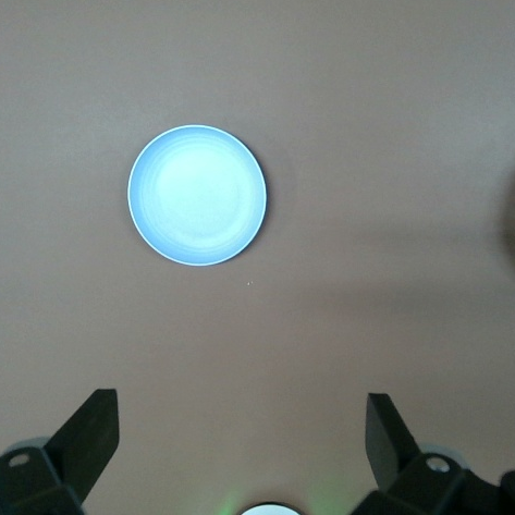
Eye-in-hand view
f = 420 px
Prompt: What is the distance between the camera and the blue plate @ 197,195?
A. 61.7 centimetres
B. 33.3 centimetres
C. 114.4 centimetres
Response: A.

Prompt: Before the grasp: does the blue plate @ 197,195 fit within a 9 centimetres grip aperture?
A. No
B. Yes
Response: A.

